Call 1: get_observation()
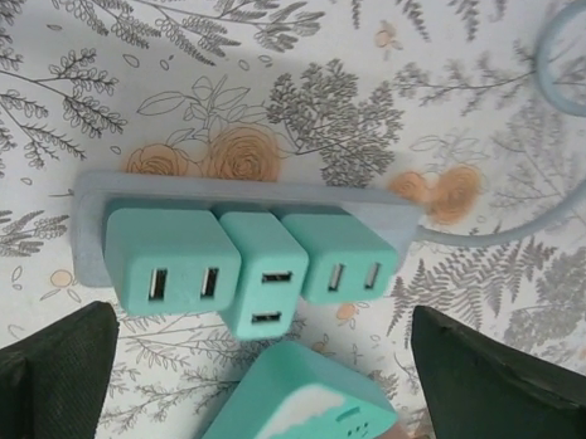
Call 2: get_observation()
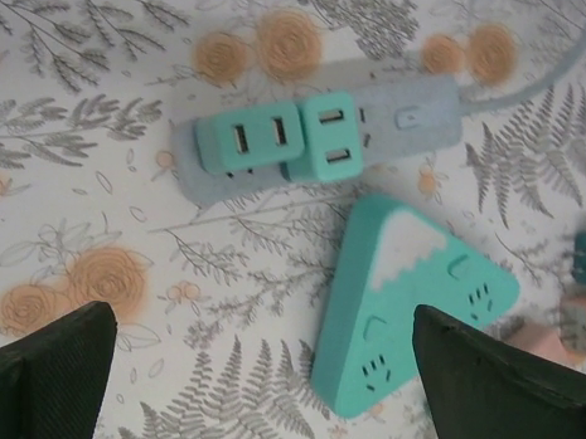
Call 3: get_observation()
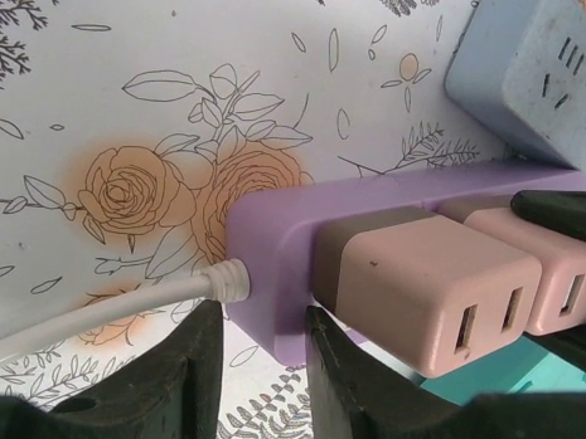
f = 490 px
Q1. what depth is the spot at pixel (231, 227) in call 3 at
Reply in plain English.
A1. Somewhere near 15.6 cm.

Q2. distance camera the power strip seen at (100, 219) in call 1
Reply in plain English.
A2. I'd say 18.8 cm.

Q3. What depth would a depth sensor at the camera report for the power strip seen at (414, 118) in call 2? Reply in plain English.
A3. The depth is 29.7 cm.

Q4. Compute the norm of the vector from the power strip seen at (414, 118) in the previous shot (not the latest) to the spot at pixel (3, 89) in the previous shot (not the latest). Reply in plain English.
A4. It comes to 22.3 cm.

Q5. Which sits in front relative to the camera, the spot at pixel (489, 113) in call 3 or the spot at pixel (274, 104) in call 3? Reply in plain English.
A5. That would be the spot at pixel (274, 104) in call 3.

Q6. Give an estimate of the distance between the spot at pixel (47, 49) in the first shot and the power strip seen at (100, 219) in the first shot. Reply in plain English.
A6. My estimate is 6.5 cm.

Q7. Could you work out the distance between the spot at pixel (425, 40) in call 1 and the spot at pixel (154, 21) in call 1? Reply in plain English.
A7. That's roughly 13.6 cm.

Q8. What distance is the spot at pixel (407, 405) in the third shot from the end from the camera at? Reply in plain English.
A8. The depth is 40.1 cm.

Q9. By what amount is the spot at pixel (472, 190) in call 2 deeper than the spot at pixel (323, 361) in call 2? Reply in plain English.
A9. Around 5.1 cm deeper.

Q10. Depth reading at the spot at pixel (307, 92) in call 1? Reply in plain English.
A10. Estimated at 23.8 cm.

